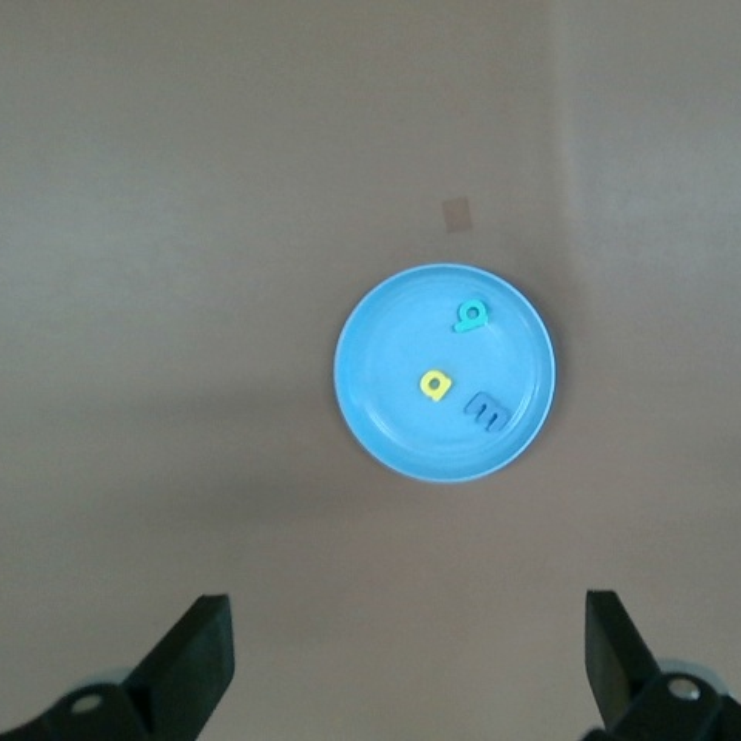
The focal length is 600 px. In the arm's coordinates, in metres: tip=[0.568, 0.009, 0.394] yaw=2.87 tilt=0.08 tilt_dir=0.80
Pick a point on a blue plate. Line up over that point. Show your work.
Blue plate: at (446, 354)
Spot straight below the gripper: (455, 376)
Offset right in the image ≈ -0.008 m
Offset up in the image ≈ 0.021 m
Image right, in the arm's axes = (cos(yaw), sin(yaw)) = (cos(2.87), sin(2.87)) = (-0.963, 0.268)
Image up, in the arm's axes = (-sin(yaw), cos(yaw)) = (-0.268, -0.963)
Move = offset right × image right + offset up × image up = -0.008 × (-0.963, 0.268) + 0.021 × (-0.268, -0.963) = (0.002, -0.022) m
Target = tip + move = (0.568, 0.009) + (0.002, -0.022) = (0.570, -0.013) m
Length of the move = √(0.002² + (-0.022)²) = 0.022 m
Lined up before moving (within 0.02 m)? 0.022 ≥ 0.02, so no
